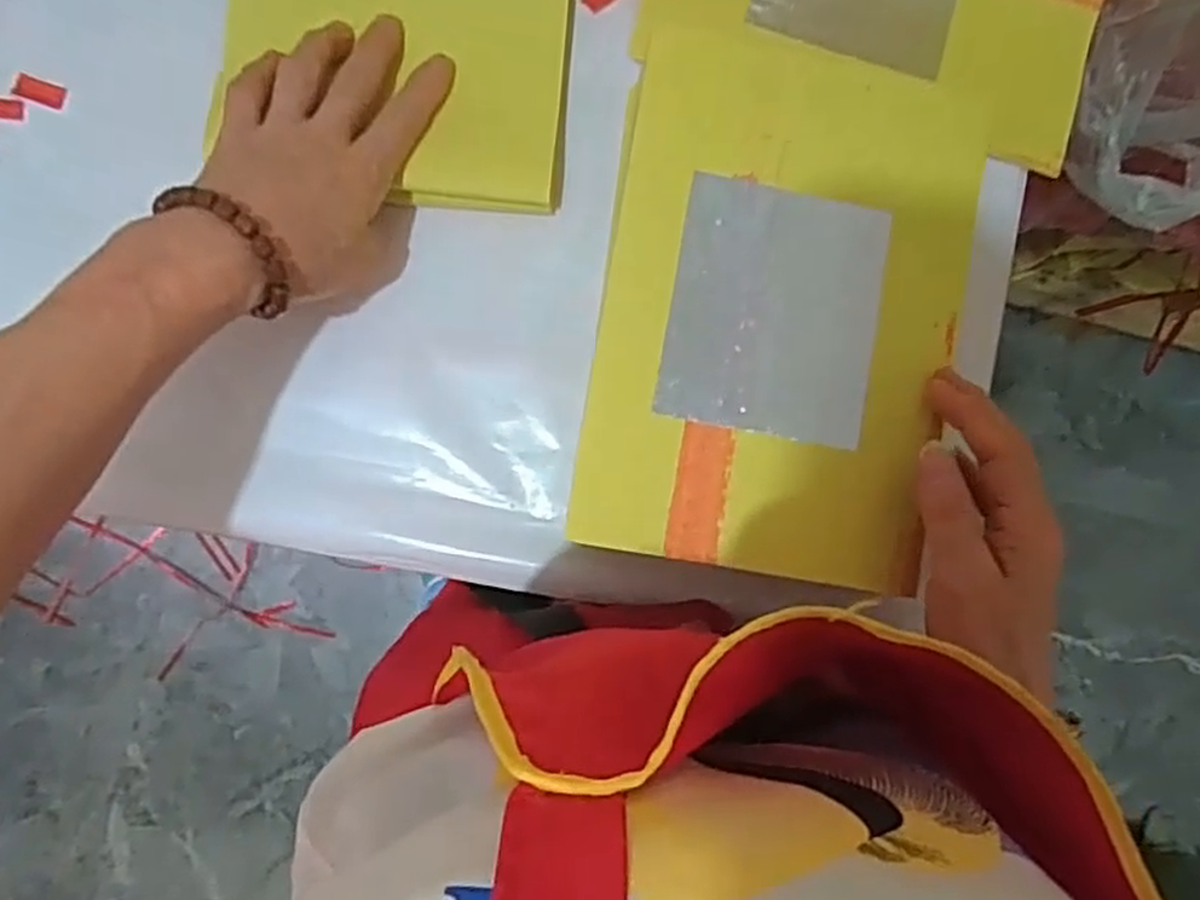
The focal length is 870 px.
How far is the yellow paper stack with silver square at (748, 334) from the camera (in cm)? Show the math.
Endpoints: (816, 49), (730, 567)
Physical size ~ 23.0 cm
Apparent size = sqrt((816 - 730)**2 + (567 - 49)**2) = 525 px
Depth = focal length * physical size / apparent size = 870 * 23.0 / 525 = 38.1 cm
